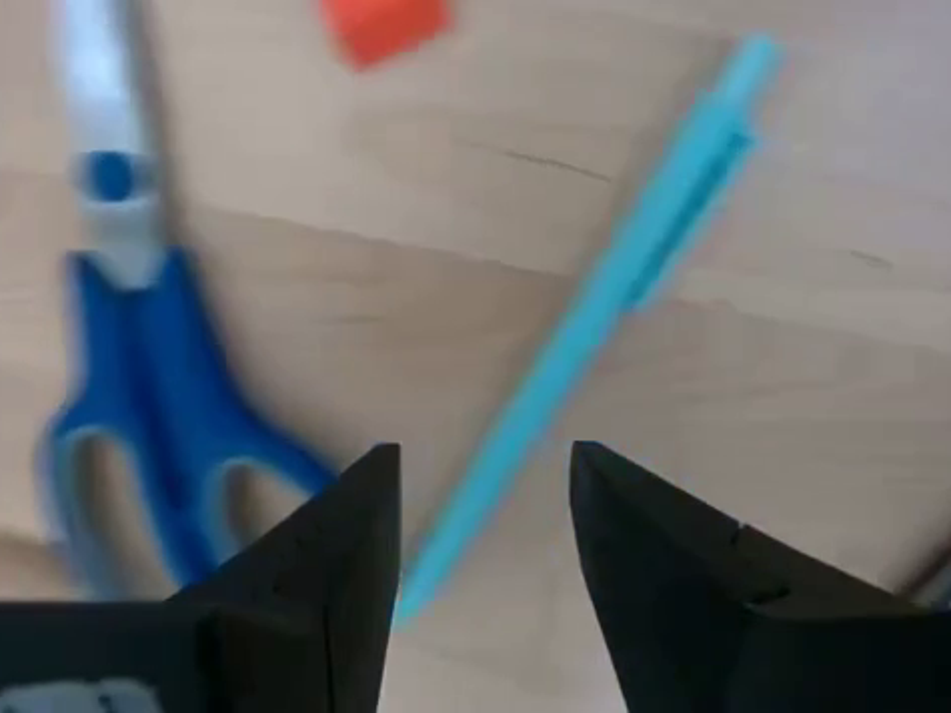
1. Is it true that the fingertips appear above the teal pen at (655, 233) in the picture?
No.
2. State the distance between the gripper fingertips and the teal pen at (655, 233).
5.6 cm.
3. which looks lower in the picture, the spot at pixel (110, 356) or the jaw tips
The jaw tips.
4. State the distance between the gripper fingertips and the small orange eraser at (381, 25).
8.0 cm.
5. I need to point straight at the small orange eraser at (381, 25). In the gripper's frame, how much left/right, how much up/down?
Left by 1.8 cm, up by 7.0 cm.
